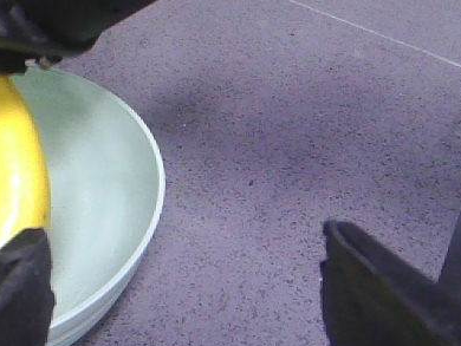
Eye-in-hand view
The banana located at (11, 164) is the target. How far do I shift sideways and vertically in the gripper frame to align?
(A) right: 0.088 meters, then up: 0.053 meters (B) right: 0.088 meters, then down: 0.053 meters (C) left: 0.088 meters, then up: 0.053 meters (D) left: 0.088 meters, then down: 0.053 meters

D

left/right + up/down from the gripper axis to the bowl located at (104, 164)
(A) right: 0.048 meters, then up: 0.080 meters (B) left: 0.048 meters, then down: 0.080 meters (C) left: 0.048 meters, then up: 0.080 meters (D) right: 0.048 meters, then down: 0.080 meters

B

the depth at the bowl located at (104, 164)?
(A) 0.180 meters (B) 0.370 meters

B

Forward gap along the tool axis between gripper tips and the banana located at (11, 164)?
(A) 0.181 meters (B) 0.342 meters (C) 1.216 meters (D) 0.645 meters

A

